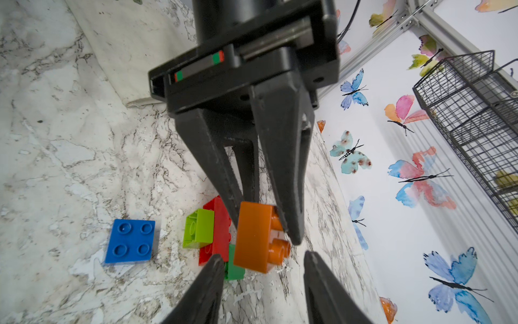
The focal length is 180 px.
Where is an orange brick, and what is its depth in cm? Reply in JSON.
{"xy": [263, 249], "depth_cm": 8.7}
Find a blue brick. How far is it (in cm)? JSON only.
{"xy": [130, 245], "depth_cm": 15.1}
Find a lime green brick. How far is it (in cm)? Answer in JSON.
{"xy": [198, 232], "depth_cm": 18.1}
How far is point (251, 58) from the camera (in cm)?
7.5
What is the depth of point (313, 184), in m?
0.457
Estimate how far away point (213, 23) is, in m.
0.080
